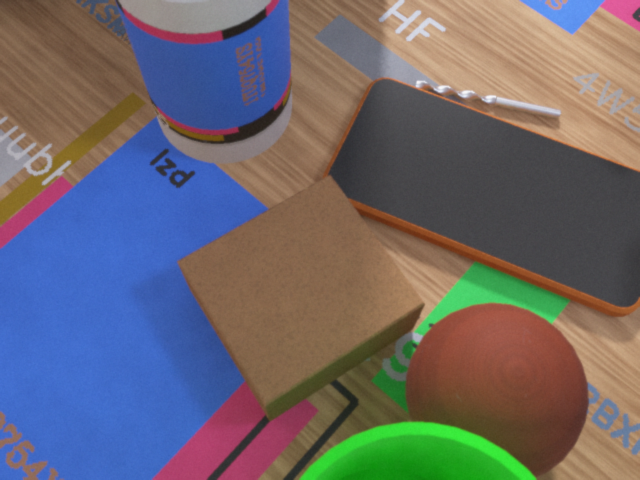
Which is closest to the camera between the box @ [301, 295] and the ball @ [501, 382]?
Answer: The ball.
What depth does the camera see the spot at pixel [533, 30] at?
Answer: Roughly 35.1 centimeters.
Which is nearer to the camera, would you say: the spot at pixel [162, 59] or the phone @ [495, 194]?
Answer: The spot at pixel [162, 59].
